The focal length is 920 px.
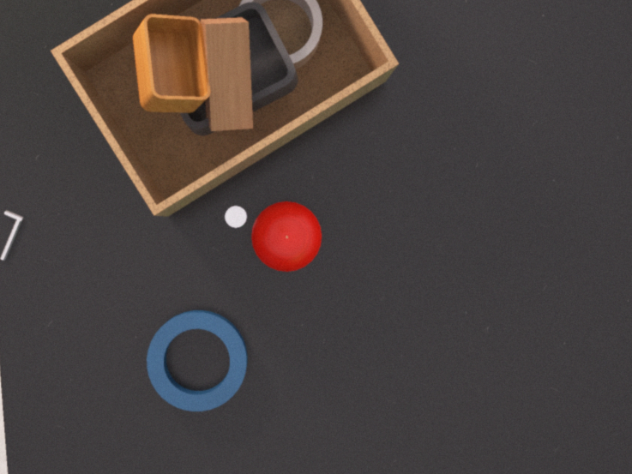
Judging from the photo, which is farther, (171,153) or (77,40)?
(171,153)

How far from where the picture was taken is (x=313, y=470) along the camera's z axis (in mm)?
1082

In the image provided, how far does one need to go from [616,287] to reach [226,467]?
0.508 meters

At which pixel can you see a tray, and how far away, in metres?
[171,63], 0.967 metres

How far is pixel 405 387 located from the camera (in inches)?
42.73

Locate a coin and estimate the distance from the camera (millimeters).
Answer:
[236,216], 1072 millimeters

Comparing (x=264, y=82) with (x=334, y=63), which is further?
(x=334, y=63)

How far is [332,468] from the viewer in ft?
3.553

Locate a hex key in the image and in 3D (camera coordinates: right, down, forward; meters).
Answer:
[12,234], at (-0.351, -0.003, 1.058)

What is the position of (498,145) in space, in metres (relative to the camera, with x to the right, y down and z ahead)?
(0.216, -0.108, 1.086)

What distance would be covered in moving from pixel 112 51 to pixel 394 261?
15.99 inches

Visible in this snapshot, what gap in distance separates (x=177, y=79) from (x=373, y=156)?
0.253m

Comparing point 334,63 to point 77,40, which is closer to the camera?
point 77,40

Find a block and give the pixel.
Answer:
(228, 74)

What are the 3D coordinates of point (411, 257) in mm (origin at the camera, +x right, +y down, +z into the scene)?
(112, 24, 1083)

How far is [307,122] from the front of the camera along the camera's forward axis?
3.197 feet

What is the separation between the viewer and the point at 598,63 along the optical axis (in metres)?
1.090

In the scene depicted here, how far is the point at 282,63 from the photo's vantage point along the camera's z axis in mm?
1005

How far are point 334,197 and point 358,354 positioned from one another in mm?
187

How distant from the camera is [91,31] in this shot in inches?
37.24

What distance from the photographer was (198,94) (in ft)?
3.154
